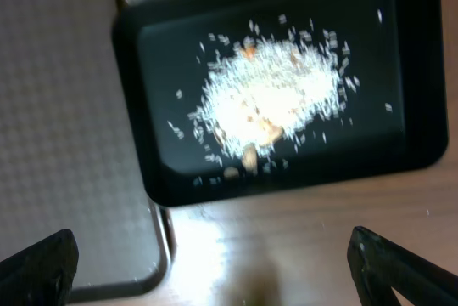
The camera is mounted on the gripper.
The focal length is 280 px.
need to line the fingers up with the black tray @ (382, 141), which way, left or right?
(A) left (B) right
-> (B)
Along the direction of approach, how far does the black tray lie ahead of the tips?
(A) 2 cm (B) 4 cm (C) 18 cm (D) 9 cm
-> (C)
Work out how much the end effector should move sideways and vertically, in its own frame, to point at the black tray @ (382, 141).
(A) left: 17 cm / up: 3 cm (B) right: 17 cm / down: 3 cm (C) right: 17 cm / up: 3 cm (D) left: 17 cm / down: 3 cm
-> (B)
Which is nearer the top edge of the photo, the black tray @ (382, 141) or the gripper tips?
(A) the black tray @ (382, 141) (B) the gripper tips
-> (A)
